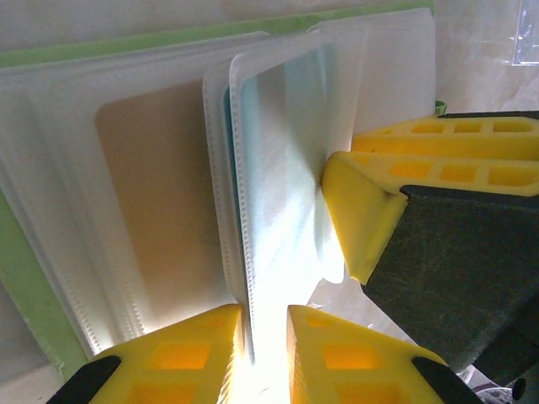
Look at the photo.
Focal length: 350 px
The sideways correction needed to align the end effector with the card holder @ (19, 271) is 5.0 cm left.
